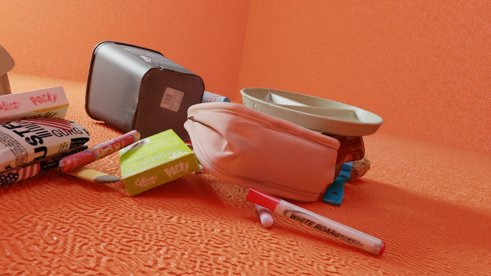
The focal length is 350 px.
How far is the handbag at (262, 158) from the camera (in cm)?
51.8
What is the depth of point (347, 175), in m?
0.575
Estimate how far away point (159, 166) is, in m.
0.454
